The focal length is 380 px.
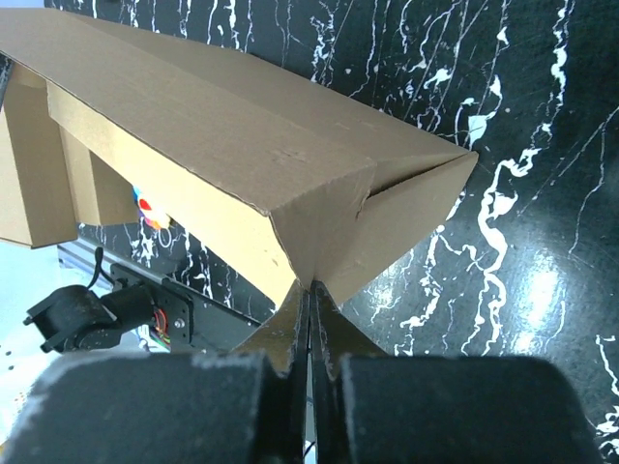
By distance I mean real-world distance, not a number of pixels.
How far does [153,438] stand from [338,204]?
113 millimetres

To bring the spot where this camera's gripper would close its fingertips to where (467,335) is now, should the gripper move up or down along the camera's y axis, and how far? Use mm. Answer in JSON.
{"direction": "down", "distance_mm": 66}

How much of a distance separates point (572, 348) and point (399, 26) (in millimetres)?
281

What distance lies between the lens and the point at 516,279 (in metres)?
0.291

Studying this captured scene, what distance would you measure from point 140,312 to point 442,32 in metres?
0.510

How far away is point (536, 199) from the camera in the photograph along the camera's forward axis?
272 millimetres

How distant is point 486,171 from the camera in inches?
11.33

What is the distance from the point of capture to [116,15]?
497 mm

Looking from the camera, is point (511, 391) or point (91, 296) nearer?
point (511, 391)

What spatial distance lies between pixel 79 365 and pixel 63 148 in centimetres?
60.5

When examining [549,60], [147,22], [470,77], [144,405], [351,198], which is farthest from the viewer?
[147,22]

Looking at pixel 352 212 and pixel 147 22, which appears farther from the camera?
pixel 147 22

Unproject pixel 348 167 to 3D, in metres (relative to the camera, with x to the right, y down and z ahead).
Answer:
(0.013, -0.025, 0.140)

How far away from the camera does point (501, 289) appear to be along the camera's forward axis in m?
0.299

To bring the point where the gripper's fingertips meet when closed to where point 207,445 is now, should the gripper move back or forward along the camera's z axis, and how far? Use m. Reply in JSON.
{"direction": "back", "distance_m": 0.116}

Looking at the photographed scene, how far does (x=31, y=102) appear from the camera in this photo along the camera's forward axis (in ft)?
1.597

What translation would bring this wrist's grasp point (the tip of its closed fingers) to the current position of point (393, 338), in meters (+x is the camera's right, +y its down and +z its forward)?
(0.078, 0.079, 0.214)

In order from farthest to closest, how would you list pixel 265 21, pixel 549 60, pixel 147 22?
pixel 147 22, pixel 265 21, pixel 549 60

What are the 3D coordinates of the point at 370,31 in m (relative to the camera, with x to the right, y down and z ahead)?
(0.048, -0.171, 0.314)

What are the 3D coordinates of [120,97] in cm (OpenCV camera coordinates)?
(-9.1, -6.6, 17.7)

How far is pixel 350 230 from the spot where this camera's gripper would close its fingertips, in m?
0.027

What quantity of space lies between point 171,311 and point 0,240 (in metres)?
0.278

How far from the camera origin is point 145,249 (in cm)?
57.1

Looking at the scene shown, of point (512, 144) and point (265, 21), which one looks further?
point (265, 21)

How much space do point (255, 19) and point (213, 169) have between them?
31.0 cm

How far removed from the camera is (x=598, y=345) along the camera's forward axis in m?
0.269

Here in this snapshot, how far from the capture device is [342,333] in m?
0.089
